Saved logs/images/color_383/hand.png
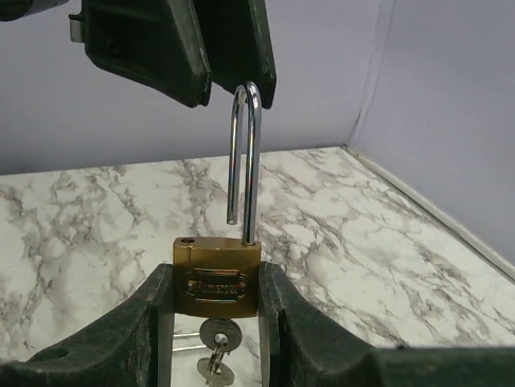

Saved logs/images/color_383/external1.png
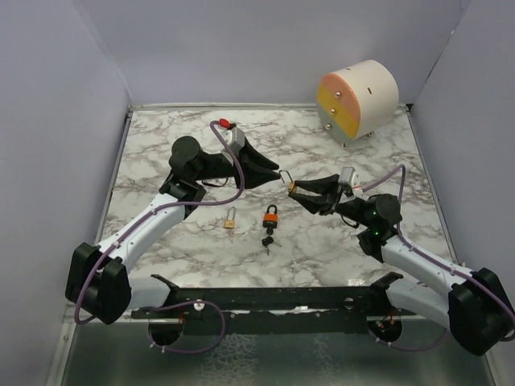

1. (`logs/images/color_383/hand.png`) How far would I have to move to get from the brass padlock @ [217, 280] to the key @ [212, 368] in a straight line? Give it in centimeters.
About 4.3 cm
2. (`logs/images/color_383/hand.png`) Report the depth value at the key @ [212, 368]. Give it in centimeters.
About 15.6 cm
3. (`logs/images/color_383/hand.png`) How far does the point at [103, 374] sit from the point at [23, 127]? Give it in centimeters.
About 72.9 cm
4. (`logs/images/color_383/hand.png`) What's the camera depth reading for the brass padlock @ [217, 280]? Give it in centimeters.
About 13.7 cm
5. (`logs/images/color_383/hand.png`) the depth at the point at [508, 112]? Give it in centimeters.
About 63.4 cm
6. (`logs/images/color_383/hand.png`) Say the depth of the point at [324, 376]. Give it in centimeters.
About 5.5 cm
